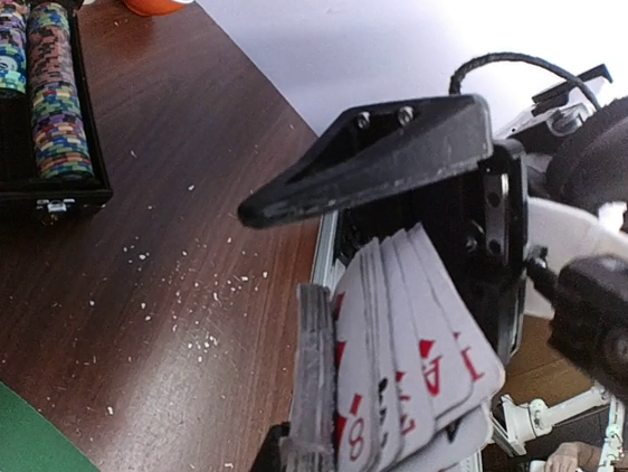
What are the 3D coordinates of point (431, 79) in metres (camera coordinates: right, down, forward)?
(0.219, -0.292, 0.640)

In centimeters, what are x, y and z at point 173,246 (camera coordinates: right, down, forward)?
(-11.9, 0.9, 30.5)

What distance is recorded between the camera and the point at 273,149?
1.742 ft

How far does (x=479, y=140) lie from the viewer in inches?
4.16

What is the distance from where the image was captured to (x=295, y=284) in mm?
425

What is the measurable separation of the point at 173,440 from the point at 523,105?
2.590 feet

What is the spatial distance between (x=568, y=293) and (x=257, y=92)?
0.562 meters

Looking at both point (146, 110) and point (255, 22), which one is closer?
point (146, 110)

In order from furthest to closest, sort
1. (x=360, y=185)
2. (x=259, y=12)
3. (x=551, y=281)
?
(x=259, y=12) → (x=551, y=281) → (x=360, y=185)

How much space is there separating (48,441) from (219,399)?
0.139m

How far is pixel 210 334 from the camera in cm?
29.4

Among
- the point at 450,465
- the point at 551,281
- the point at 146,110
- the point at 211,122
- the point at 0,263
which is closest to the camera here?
the point at 450,465

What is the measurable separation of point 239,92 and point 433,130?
0.489 meters

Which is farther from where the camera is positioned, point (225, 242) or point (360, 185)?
point (225, 242)

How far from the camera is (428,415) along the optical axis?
6.0cm

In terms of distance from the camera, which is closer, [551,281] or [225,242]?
[551,281]

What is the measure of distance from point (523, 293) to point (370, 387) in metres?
0.103

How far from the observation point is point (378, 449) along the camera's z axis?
0.061 m

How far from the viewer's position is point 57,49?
0.220 m

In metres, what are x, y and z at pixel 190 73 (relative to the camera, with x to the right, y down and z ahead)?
(-0.159, -0.211, 0.440)

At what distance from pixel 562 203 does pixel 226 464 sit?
28.2 centimetres

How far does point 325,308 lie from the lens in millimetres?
106

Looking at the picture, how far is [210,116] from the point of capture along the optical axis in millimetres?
436
